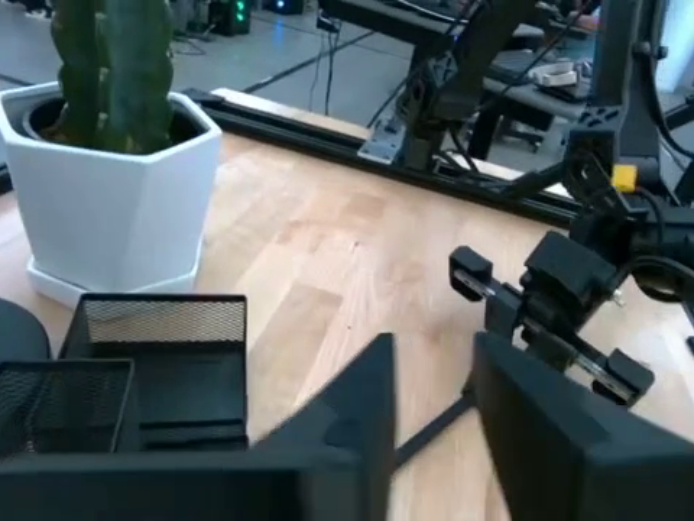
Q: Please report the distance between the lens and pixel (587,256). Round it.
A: 32 cm from the camera.
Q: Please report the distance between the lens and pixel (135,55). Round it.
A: 31 cm from the camera.
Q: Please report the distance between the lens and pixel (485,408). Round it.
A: 9 cm from the camera.
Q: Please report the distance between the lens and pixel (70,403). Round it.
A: 22 cm from the camera.
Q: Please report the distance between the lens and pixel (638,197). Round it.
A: 35 cm from the camera.
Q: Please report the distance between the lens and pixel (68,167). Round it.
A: 29 cm from the camera.
